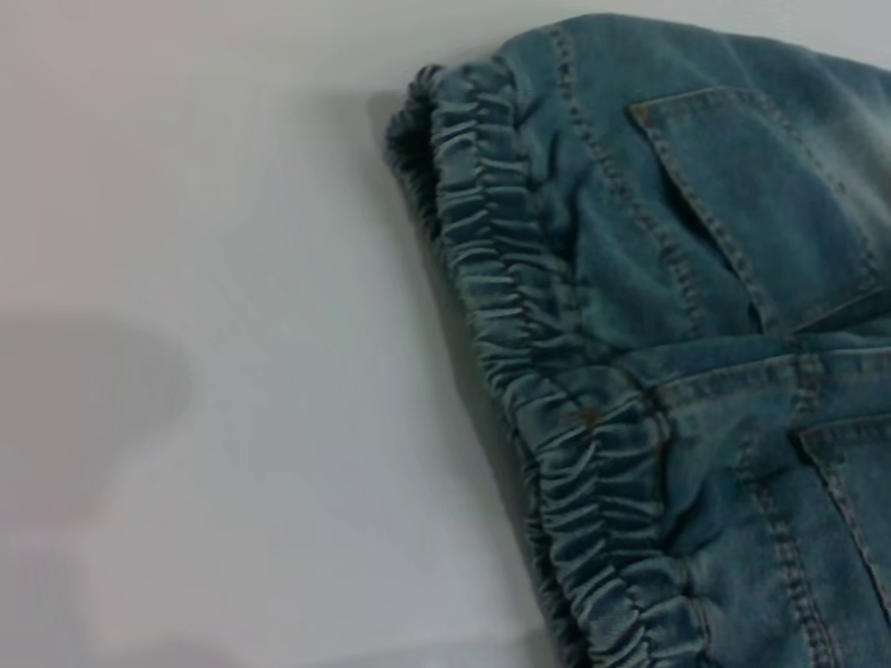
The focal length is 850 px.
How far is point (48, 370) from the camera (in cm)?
21.5
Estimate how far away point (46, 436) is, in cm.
20.9
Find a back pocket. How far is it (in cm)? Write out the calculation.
Position in the image: (766, 198)
Opposite edges: (701, 92), (836, 311)
Apparent size = √((836 − 701)² + (311 − 92)²) = 257 px
Real size ≈ 12.3 cm
Distance from the camera = focal length × real size / apparent size = 850 × 12.3 / 257 = 40.7 cm
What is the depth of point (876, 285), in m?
0.432
